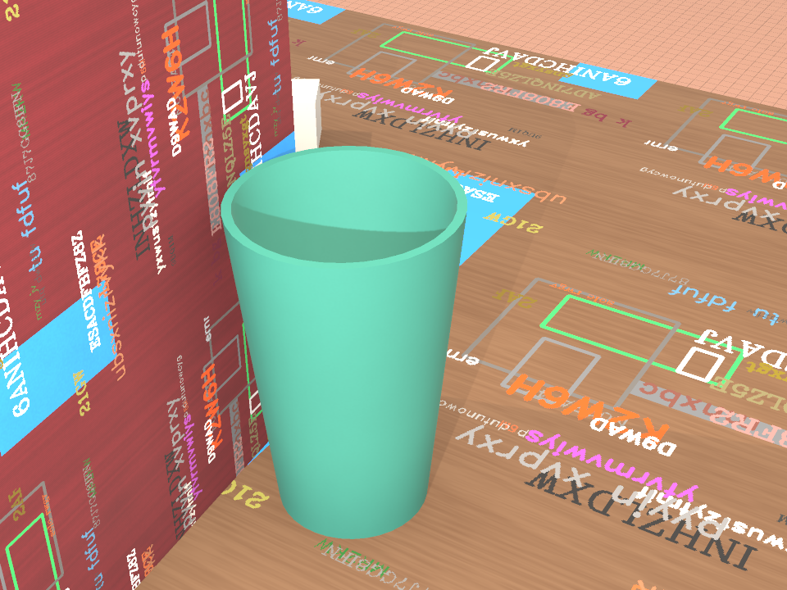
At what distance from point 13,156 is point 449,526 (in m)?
0.20

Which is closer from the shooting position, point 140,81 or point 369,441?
point 140,81

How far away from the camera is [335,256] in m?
0.42

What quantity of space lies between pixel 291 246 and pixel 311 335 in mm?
57

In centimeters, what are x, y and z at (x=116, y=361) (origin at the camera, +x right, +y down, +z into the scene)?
(-7.8, 1.9, 35.6)

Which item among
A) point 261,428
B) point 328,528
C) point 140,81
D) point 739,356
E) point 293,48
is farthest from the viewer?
point 293,48

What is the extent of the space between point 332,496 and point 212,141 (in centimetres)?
11.8

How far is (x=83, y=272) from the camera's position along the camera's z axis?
332 mm

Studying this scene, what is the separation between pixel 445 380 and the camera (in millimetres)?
485

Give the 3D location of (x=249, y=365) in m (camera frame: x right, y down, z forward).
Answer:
(-0.048, 0.024, 0.427)

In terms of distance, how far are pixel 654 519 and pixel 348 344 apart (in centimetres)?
13.1

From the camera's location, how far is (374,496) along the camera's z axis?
404mm

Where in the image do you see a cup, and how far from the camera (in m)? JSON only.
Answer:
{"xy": [348, 324], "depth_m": 0.356}

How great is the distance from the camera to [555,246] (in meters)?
0.56

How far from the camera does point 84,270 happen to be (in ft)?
1.09

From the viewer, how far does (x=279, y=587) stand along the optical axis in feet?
1.30

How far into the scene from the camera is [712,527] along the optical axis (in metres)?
0.42

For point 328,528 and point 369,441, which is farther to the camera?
point 328,528
